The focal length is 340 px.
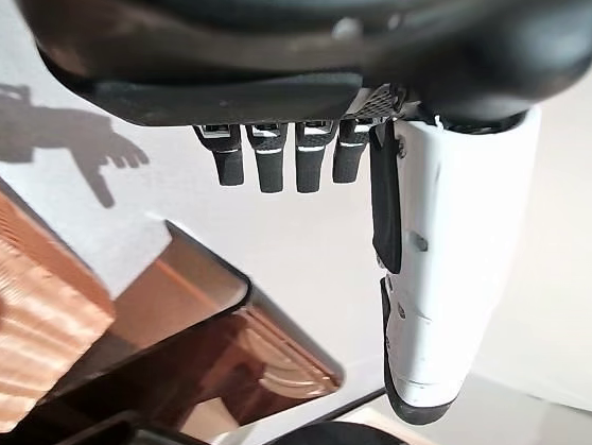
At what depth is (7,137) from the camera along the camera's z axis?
0.490 metres

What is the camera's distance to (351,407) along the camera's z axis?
1123 mm

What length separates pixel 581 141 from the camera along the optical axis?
0.997 metres

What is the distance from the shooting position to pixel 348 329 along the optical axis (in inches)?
42.45

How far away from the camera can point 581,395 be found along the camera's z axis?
4.422 feet

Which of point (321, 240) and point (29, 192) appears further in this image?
point (321, 240)

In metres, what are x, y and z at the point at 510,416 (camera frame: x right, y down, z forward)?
(0.809, 0.731, 1.337)

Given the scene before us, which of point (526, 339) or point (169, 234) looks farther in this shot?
point (526, 339)

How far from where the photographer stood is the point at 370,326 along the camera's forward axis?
116.3 centimetres

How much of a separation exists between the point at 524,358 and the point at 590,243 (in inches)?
20.71

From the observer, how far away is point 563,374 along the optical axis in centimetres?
133.5

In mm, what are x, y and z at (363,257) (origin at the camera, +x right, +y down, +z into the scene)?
(213, 110, 1101)

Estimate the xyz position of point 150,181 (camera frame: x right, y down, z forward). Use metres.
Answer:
(-0.270, -0.077, 0.633)

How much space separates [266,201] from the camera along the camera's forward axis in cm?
81.9

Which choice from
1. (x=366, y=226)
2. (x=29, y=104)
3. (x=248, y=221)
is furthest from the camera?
(x=366, y=226)

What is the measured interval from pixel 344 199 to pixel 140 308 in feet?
2.015

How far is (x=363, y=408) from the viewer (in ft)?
3.807

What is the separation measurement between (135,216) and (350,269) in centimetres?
65.3

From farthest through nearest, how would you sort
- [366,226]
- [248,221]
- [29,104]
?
[366,226] > [248,221] > [29,104]

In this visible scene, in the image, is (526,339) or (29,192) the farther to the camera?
(526,339)

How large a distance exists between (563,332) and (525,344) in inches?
5.21

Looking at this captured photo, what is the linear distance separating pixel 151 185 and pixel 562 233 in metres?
1.217

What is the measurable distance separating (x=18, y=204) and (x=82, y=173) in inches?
3.85
